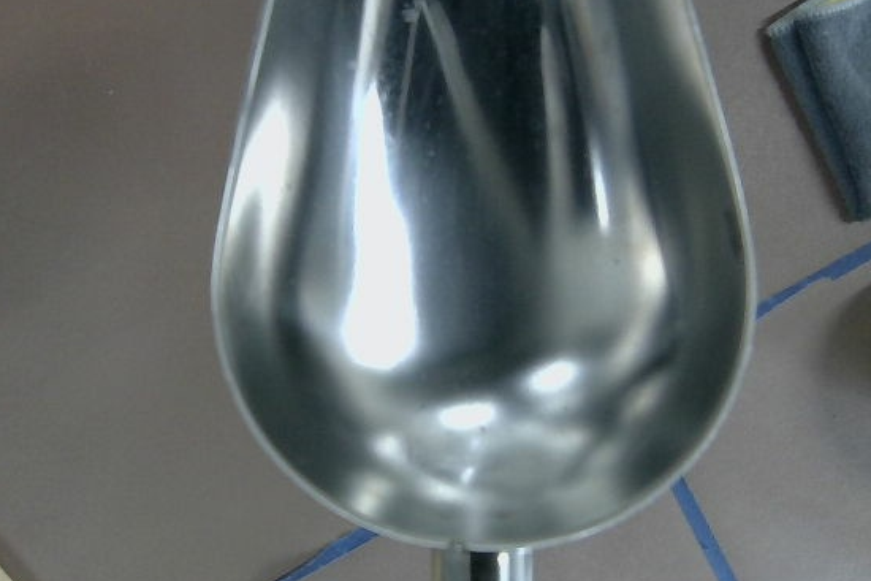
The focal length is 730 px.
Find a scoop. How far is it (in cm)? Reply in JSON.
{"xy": [483, 285], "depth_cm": 15.5}
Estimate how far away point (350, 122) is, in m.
0.161
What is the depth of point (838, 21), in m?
0.377
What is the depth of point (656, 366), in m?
0.155
